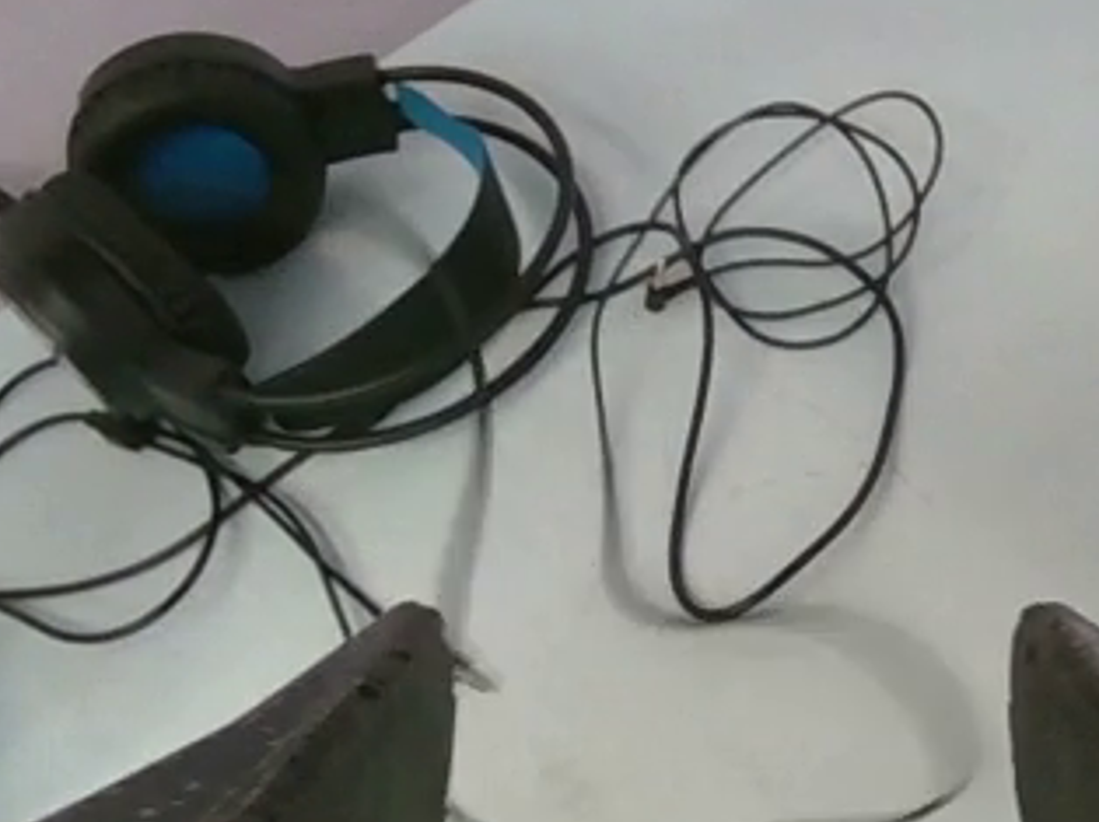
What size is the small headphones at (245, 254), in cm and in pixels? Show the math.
Actual size ≈ 17.9 cm
Endpoints: (106, 403), (403, 86)
Size in the image = √((403 - 106)² + (403 - 86)²) = 434 px
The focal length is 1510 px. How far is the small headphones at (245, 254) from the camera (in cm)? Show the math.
Distance from the camera = focal length · actual size / size in the image = 1510 · 17.9 / 434 = 62.3 cm
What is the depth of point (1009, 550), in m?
0.462
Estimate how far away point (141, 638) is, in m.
0.537
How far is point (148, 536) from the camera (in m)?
0.567
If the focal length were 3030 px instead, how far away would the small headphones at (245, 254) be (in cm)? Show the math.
Distance from the camera = focal length · actual size / size in the image = 3030 · 17.9 / 434 = 125.0 cm
